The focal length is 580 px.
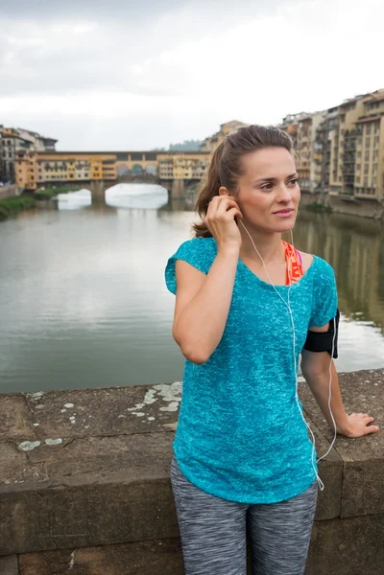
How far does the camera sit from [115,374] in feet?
26.8

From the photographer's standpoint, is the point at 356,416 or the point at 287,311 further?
the point at 356,416

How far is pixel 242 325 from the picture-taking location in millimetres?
1050

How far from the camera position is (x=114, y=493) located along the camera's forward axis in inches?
50.1

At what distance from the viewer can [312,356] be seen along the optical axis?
1.28m

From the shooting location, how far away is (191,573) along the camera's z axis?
3.58 ft

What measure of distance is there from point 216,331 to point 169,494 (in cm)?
50

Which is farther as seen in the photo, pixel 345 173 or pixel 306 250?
pixel 345 173

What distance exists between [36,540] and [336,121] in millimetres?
41294

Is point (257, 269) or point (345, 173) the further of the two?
point (345, 173)

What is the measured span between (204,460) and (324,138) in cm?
4376

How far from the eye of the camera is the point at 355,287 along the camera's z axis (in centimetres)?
1508

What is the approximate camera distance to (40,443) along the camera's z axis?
1441 mm

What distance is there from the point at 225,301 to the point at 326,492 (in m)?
0.65

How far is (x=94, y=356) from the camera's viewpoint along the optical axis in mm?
8938

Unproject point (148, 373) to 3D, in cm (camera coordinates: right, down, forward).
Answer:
(-62, 121, 816)

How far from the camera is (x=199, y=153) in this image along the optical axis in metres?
60.5

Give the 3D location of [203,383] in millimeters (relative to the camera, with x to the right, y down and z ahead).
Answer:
(20, 178, 1070)

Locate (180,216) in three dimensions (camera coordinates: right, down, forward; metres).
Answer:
(-0.76, -4.55, 36.81)

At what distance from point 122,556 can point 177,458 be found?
0.39 meters

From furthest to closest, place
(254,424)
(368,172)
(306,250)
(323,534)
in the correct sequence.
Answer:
(368,172) > (306,250) > (323,534) > (254,424)

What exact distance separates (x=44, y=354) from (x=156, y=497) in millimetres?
8102

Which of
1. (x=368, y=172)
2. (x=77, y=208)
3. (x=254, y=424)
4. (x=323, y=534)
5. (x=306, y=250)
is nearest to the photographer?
(x=254, y=424)
